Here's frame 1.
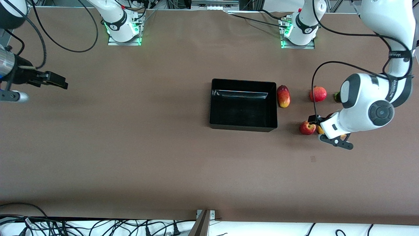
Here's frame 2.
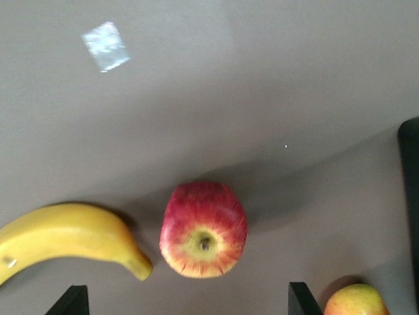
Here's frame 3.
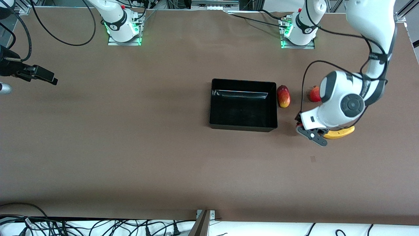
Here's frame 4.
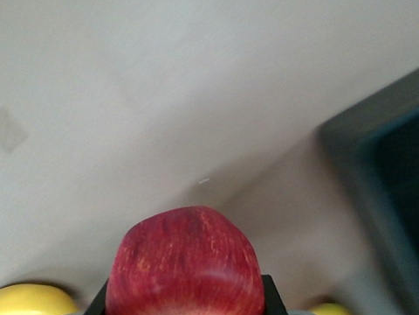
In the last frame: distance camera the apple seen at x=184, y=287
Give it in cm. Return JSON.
{"estimate_cm": 11.3}
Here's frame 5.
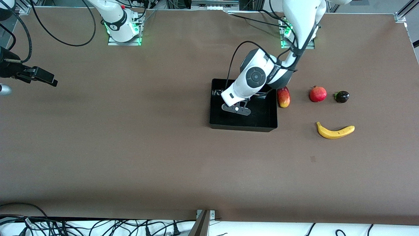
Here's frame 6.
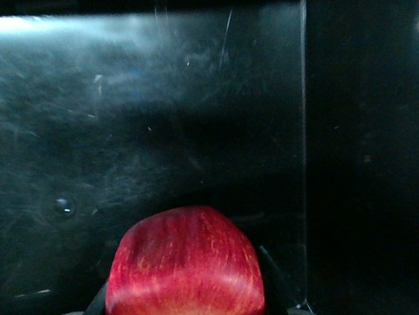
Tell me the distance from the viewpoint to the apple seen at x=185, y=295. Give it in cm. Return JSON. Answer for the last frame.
{"estimate_cm": 11.4}
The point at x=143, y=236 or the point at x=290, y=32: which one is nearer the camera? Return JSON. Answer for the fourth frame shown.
{"estimate": "point at x=143, y=236"}
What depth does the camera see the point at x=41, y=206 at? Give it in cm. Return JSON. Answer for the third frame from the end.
{"estimate_cm": 26.8}
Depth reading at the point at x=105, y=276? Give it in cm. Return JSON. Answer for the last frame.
{"estimate_cm": 21.3}
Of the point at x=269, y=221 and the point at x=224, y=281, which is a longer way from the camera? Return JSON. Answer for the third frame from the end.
{"estimate": "point at x=269, y=221"}
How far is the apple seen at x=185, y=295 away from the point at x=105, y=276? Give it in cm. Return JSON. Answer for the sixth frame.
{"estimate_cm": 11.9}
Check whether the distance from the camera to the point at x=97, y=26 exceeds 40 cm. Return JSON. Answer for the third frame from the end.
{"estimate": false}
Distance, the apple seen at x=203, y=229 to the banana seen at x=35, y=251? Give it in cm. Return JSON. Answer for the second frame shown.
{"estimate_cm": 13.5}
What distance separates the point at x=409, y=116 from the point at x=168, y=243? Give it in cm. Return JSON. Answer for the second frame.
{"estimate_cm": 22.0}
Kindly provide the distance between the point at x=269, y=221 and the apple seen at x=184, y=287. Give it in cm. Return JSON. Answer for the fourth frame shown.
{"estimate_cm": 17.5}
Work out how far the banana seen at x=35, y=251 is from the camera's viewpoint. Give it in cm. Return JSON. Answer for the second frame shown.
{"estimate_cm": 26.0}
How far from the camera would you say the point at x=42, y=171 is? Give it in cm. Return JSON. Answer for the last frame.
{"estimate_cm": 18.8}
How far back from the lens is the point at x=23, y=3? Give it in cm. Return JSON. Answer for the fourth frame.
{"estimate_cm": 23.9}
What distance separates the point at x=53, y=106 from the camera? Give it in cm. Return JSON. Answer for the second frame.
{"estimate_cm": 26.3}
